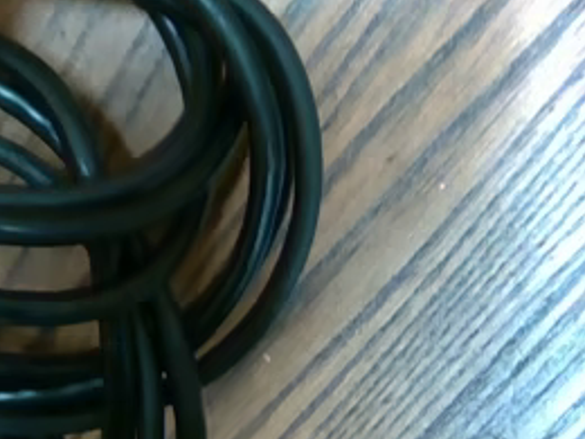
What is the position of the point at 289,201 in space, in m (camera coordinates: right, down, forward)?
(-0.001, -0.003, 0.114)

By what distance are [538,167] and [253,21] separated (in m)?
0.052

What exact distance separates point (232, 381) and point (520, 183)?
0.058m

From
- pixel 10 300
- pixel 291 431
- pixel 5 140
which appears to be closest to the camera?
pixel 10 300

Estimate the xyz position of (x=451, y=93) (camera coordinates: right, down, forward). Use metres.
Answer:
(0.024, -0.019, 0.124)

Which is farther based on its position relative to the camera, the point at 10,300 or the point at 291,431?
the point at 291,431

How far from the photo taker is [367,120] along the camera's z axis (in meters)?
0.125

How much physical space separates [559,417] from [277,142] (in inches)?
2.77

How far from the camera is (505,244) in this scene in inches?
5.10

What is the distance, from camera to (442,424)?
0.445 feet

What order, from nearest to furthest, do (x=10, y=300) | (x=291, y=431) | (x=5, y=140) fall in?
(x=10, y=300), (x=5, y=140), (x=291, y=431)

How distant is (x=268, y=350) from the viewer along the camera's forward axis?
0.434ft

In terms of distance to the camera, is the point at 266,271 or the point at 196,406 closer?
the point at 196,406

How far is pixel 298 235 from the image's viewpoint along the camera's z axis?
11.4 cm

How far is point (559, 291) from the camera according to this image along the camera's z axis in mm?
131

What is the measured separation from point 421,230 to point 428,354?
22 millimetres

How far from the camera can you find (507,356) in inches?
5.25

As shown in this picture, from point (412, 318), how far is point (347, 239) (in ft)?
0.059

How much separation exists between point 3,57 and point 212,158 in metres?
0.037

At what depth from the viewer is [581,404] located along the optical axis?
0.135m

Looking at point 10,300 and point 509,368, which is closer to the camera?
point 10,300

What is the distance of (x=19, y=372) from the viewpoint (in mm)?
100

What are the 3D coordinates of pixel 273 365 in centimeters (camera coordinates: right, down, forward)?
(-0.4, 2.6, 13.3)
